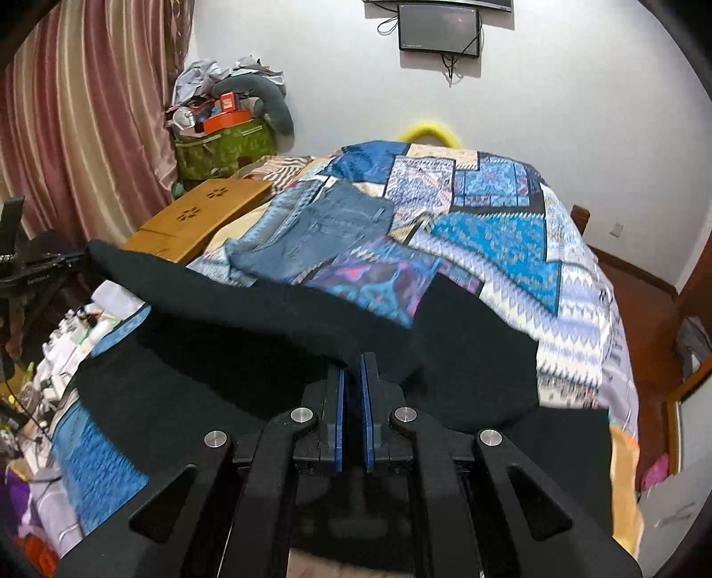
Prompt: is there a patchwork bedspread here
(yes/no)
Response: yes

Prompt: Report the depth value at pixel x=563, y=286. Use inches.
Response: 14.2 in

